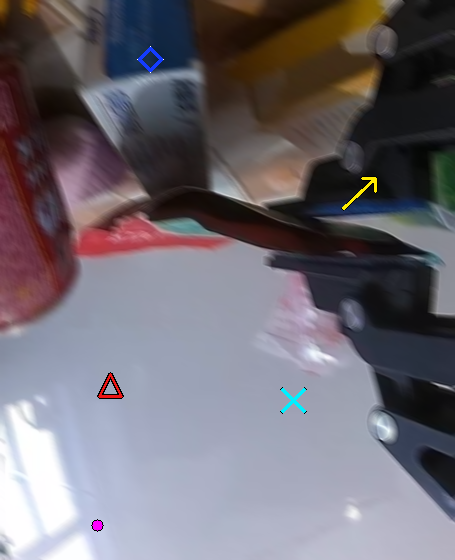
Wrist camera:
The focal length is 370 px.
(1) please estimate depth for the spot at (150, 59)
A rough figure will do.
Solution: 89 mm.
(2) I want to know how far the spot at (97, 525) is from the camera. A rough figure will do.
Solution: 534 mm.
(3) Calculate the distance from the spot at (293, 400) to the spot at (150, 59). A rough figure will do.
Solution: 430 mm.
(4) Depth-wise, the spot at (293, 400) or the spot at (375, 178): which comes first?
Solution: The spot at (375, 178).
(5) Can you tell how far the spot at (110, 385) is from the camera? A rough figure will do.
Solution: 525 mm.
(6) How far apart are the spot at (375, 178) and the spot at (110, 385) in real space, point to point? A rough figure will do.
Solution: 531 mm.
